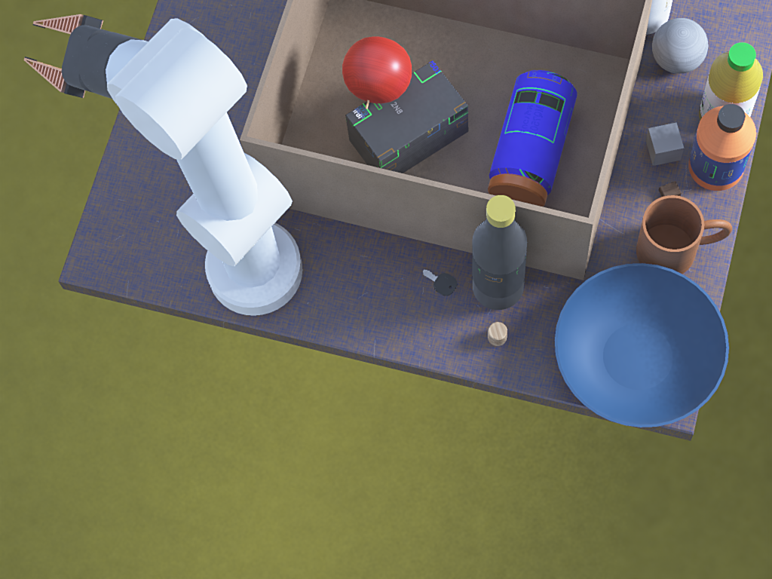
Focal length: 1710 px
[INFO] depth reading for the bottle at (499, 256): 1.85 m
[INFO] depth to pixel (430, 537): 2.75 m
[INFO] measured depth of the block at (664, 144): 2.02 m
[INFO] true distance the box at (409, 122) to the block at (664, 144): 0.30 m
[INFO] farther from lens, the box at (409, 122) or pixel (339, 408): pixel (339, 408)
[INFO] viewer distance to pixel (473, 472): 2.78 m
[INFO] extra depth of pixel (756, 151) over pixel (676, 197): 1.01 m
[INFO] camera-to-pixel (616, 139) distance: 1.92 m
